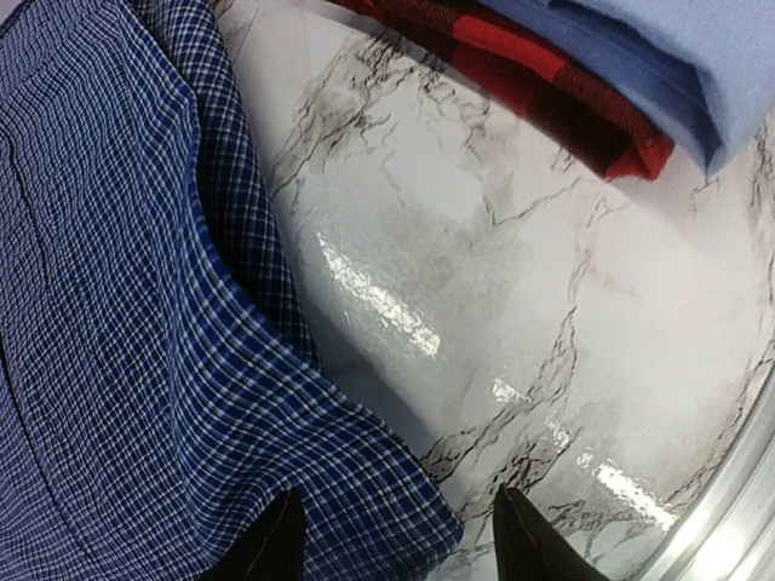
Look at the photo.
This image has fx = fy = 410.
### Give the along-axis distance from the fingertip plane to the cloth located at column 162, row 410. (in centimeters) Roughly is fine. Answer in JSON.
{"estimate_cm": 5}

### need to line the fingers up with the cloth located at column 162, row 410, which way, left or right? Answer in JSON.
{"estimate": "left"}

